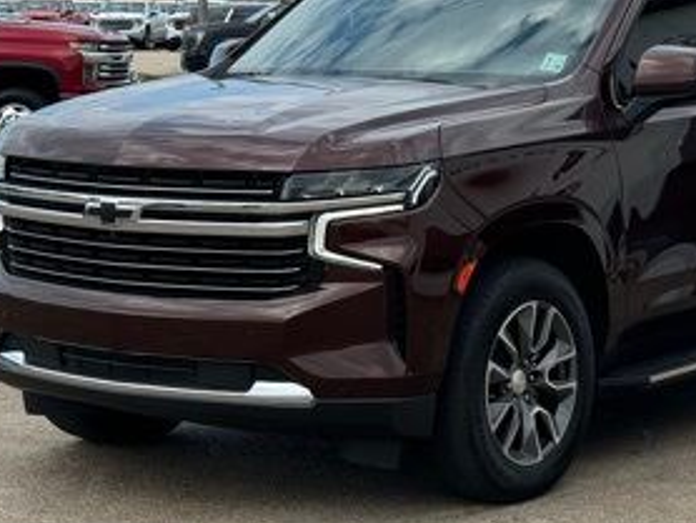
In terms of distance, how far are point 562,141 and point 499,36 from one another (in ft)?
2.40

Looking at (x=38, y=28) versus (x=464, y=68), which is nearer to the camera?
(x=464, y=68)

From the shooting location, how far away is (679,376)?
6.11 m

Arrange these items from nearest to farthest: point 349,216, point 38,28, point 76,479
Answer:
point 349,216
point 76,479
point 38,28

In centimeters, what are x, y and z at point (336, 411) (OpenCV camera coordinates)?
(-3, 46, 520)

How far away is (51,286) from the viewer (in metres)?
5.64

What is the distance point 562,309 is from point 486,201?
0.54 metres

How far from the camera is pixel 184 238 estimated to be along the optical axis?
5304mm

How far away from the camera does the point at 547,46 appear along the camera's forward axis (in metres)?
6.14

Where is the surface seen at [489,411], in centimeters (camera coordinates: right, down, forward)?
(46, 49, 551)

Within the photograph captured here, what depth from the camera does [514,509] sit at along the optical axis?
561 cm

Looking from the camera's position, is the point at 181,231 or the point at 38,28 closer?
the point at 181,231

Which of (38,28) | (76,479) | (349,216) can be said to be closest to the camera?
(349,216)

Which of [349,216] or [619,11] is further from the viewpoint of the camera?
[619,11]

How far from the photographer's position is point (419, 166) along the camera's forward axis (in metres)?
5.25

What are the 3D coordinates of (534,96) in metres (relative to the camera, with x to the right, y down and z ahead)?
(0.63, -0.56, 5.74)

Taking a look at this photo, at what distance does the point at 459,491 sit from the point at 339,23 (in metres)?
2.16

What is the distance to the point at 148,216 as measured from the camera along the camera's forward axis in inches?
209

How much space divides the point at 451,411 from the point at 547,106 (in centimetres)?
113

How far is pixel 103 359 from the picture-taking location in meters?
5.48

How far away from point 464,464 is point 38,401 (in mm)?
1676

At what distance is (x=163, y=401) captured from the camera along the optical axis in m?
5.33

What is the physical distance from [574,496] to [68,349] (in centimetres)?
175
